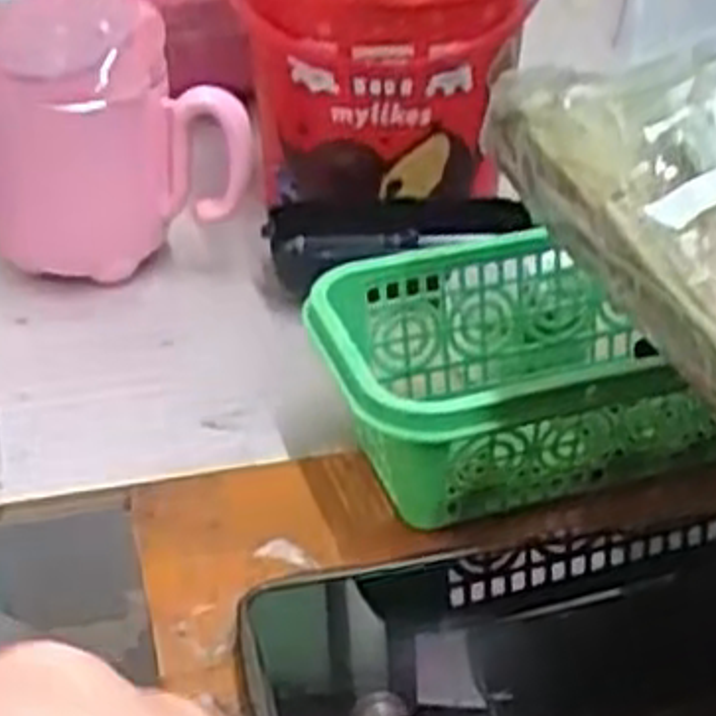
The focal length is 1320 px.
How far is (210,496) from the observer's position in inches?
18.07

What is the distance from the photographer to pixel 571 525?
1.372ft

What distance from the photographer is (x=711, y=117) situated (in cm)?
32.3

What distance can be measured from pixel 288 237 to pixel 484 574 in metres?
0.20

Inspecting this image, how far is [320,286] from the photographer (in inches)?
17.41

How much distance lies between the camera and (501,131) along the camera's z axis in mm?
381

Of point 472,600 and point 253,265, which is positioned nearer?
point 472,600

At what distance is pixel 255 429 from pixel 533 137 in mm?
165

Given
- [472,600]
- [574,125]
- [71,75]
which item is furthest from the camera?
[71,75]

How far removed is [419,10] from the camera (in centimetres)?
51.1

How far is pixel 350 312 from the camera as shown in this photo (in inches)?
17.62

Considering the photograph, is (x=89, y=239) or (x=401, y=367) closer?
(x=401, y=367)

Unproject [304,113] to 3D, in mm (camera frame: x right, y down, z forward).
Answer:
(-21, -98, 544)

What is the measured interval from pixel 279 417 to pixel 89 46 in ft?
0.50

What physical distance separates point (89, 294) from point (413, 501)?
8.06 inches

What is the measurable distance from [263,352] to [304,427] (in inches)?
2.01

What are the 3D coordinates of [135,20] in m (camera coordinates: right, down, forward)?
(-0.087, -0.131, 0.533)

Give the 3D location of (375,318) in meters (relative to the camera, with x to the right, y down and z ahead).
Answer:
(0.006, -0.013, 0.454)

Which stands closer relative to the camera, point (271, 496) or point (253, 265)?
point (271, 496)

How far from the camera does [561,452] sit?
1.349ft

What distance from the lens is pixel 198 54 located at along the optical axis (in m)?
0.66

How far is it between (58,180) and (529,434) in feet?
0.77

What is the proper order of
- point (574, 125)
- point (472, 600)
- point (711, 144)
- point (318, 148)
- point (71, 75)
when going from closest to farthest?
point (711, 144) < point (574, 125) < point (472, 600) < point (71, 75) < point (318, 148)
